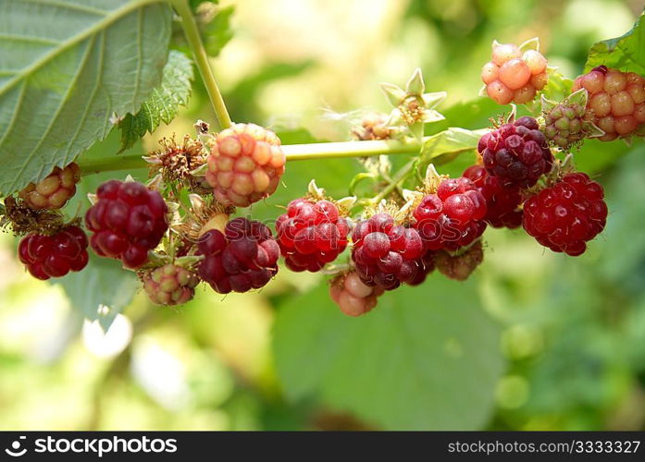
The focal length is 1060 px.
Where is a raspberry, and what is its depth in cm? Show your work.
Pixel: (126, 222)
Endpoints: (127, 181), (127, 267)
Apparent size = 267 - 181 = 86 px
True size ≈ 1.4 cm
Distance from the camera = focal length × true size / apparent size = 1060 × 1.4 / 86 = 17.3 cm
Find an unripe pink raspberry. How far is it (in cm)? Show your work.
Pixel: (244, 164)
Endpoints: (225, 204), (262, 127)
Apparent size = √((262 - 225)² + (204 - 127)²) = 85 px
True size ≈ 1.4 cm
Distance from the camera = focal length × true size / apparent size = 1060 × 1.4 / 85 = 17.5 cm
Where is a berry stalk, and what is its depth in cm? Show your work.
Pixel: (289, 153)
Endpoints: (80, 164), (427, 137)
Apparent size = √((427 - 80)² + (164 - 137)²) = 348 px
True size ≈ 6.4 cm
Distance from the camera = focal length × true size / apparent size = 1060 × 6.4 / 348 = 19.5 cm
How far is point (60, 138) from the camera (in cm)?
18.8
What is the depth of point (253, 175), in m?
0.178
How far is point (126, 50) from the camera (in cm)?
18.4
